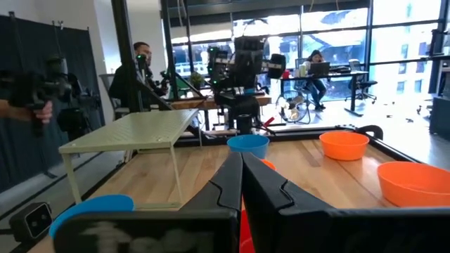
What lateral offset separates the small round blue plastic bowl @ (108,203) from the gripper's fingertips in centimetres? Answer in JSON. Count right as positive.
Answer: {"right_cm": -21.6}
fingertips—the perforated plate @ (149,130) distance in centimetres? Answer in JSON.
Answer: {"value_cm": 42.2}
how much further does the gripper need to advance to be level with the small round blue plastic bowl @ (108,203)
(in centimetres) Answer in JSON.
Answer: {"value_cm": 23.3}
